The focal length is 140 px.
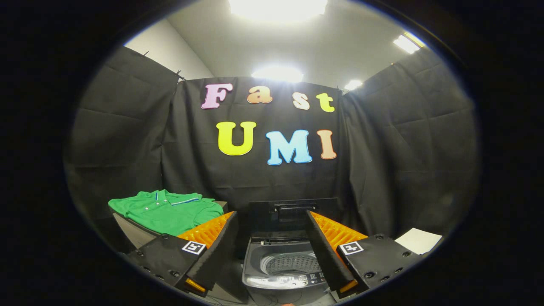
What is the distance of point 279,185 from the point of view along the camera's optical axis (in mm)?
1075

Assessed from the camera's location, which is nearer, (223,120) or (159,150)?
(159,150)

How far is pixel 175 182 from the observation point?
886 mm

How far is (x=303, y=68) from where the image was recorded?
7.607ft

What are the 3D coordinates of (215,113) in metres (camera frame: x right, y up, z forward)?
(-0.528, 0.456, 1.084)

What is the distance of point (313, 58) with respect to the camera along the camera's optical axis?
1.97 meters

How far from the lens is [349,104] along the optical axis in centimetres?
126.8

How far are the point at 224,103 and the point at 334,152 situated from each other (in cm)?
113.0

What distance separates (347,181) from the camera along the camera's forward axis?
1.12 m

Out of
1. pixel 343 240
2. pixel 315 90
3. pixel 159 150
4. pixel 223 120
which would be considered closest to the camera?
pixel 343 240

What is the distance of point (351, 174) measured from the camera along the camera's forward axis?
1053 millimetres

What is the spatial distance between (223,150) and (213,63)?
2551mm

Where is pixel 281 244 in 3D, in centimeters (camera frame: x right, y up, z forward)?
(2.5, -42.8, 49.8)

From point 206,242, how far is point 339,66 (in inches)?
132.23

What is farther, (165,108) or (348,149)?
(348,149)

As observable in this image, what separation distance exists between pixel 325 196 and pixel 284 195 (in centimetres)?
37.5

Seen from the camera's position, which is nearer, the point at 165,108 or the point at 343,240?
the point at 343,240

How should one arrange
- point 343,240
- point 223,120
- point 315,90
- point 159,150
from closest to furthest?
point 343,240, point 159,150, point 223,120, point 315,90

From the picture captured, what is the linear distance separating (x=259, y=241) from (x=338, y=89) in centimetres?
189.9

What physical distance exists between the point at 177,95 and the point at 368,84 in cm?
179.8

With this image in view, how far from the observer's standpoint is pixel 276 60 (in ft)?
6.93

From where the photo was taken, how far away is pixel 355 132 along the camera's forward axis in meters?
1.18

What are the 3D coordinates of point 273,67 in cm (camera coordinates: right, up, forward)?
(-5.0, 222.7, 234.1)
